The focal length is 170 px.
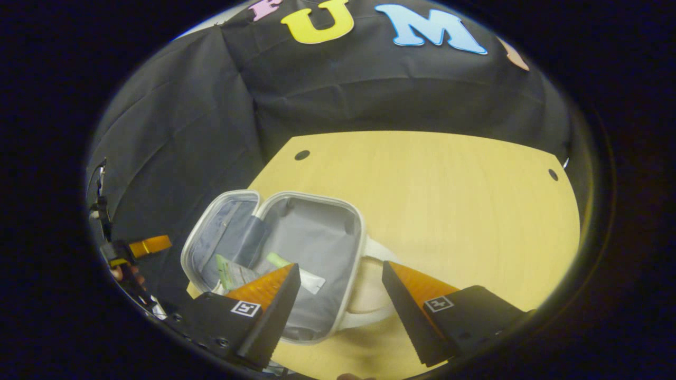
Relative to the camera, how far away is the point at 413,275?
0.11 meters

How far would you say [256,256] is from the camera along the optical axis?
27.0cm

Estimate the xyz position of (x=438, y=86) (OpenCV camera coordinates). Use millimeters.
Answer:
(340, -415, 381)

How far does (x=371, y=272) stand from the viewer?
0.24m

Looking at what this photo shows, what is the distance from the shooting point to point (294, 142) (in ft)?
2.00

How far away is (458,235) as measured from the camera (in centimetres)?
22.0

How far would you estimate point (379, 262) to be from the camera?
24.5 centimetres

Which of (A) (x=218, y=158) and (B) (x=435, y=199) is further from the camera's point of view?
(A) (x=218, y=158)

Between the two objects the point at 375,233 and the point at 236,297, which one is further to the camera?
the point at 375,233

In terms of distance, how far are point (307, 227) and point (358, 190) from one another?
0.14m

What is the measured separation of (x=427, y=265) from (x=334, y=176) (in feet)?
0.97

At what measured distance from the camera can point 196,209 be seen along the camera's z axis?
596mm

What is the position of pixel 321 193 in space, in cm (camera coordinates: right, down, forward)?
(-3.8, -0.3, 38.0)

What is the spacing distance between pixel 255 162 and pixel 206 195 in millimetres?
388

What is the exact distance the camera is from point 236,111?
2.285ft

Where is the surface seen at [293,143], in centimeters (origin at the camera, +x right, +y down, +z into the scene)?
(-17.2, -22.2, 60.7)

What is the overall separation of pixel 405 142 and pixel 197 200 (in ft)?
2.96

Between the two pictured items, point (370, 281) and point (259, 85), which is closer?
point (370, 281)

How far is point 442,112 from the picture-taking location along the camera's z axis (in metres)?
0.45

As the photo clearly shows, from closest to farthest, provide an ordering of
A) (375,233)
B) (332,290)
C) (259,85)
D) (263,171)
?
(332,290) → (375,233) → (263,171) → (259,85)

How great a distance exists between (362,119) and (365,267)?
0.60 m

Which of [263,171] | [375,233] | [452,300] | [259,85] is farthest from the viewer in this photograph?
[259,85]

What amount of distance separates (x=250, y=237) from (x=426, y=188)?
1.133 feet
